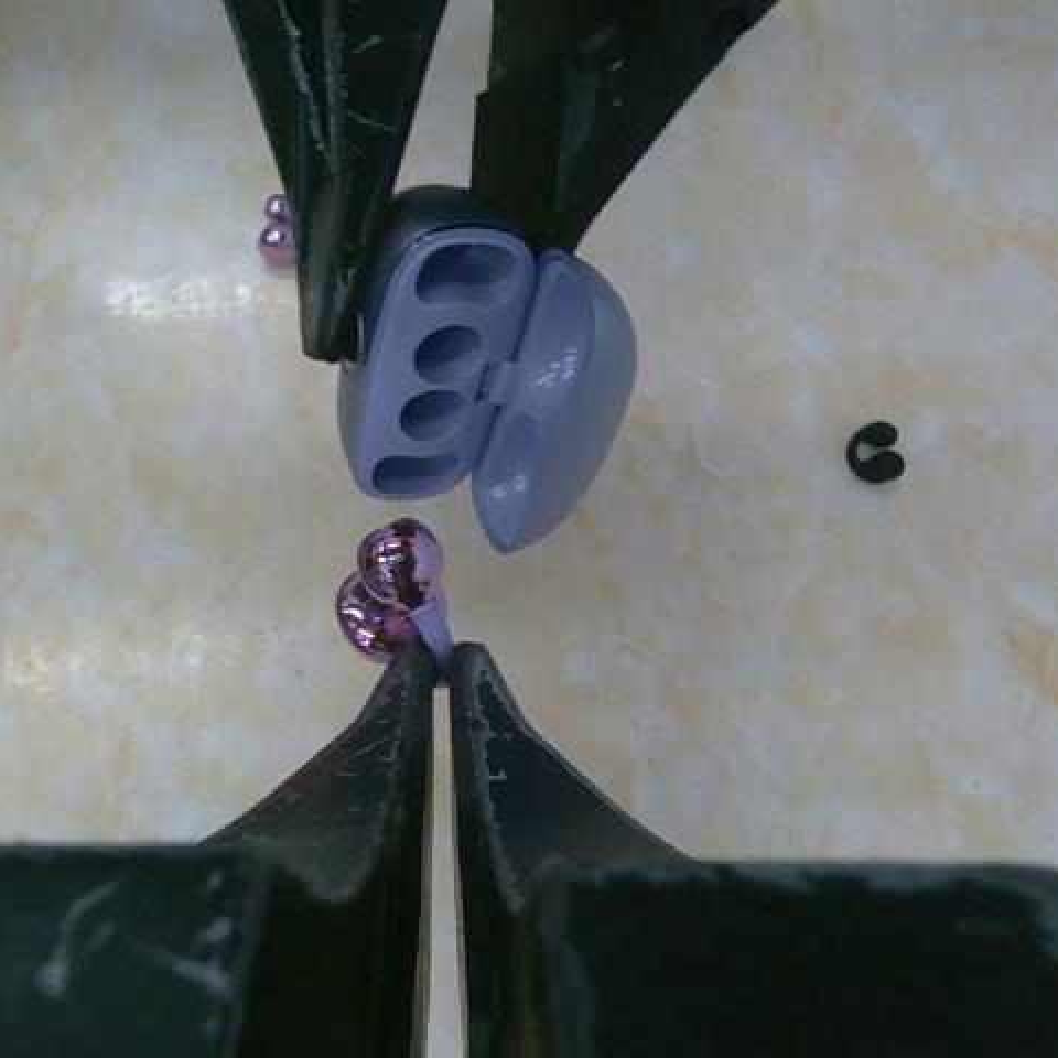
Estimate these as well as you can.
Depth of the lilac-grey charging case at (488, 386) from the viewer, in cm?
18 centimetres

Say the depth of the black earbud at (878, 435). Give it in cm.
41 centimetres

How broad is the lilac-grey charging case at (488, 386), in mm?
49 millimetres

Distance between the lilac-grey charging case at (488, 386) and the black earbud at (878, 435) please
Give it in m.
0.29 metres

